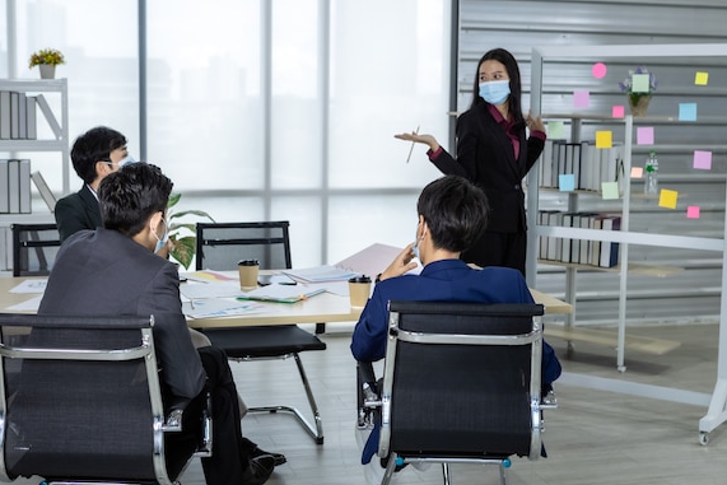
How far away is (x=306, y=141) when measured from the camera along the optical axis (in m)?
6.43

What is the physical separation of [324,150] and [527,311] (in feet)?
13.2

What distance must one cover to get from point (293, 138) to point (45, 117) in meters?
1.52

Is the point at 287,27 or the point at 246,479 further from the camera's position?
the point at 287,27

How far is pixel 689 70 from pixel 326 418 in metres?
3.95

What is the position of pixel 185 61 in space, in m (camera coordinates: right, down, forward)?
(-1.08, -1.10, 6.17)

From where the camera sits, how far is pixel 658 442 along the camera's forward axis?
444cm

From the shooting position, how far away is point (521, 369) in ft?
8.83

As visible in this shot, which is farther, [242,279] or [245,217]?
[245,217]

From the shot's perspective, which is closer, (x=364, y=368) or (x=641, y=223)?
(x=364, y=368)

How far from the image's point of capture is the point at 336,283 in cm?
379

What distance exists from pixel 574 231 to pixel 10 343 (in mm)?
3186

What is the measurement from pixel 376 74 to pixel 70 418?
4.34 metres

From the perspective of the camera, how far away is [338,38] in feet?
21.0

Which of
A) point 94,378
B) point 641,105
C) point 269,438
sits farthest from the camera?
point 641,105

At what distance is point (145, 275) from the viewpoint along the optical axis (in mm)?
2562

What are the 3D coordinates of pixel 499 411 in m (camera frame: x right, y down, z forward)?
(0.36, 0.45, 2.71)

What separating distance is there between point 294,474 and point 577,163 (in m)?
2.51

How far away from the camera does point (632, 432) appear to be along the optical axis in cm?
458

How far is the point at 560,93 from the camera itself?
6831 millimetres

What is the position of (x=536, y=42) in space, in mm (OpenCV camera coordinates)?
(1139, -1316, 6723)

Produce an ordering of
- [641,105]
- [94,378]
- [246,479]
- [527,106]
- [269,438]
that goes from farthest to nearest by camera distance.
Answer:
1. [527,106]
2. [641,105]
3. [269,438]
4. [246,479]
5. [94,378]

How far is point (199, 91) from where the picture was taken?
20.4 ft
